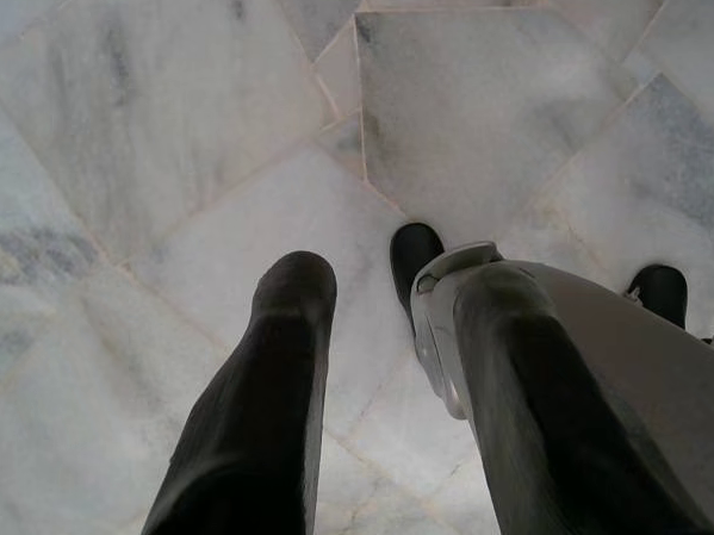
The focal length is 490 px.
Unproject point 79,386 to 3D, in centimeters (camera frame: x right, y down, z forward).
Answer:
(-38.0, 16.3, 66.5)

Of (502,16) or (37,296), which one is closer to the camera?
(502,16)

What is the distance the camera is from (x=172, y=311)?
0.645 m

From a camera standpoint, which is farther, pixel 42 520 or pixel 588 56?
pixel 42 520

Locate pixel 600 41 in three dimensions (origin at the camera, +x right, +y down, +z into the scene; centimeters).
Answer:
(29.8, -27.8, 59.1)

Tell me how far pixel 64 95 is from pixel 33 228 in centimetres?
17.8

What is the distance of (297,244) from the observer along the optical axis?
24.65 inches

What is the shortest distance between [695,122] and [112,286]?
77.2 cm

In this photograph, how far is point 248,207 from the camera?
0.626 m

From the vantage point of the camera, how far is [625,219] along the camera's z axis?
0.609 m

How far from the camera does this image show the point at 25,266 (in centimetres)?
65.2

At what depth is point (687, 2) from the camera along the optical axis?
0.582 m

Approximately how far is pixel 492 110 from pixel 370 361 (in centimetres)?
35.5

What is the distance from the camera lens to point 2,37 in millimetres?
624

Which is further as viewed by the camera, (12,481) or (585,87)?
(12,481)

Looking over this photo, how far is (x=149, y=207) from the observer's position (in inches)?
24.94

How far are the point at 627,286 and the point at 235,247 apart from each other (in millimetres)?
506

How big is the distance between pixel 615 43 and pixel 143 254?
2.140 ft

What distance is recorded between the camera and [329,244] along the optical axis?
626mm

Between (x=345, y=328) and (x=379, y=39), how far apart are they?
36.6 cm

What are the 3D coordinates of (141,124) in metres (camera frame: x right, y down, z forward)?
(-0.277, -0.183, 0.624)
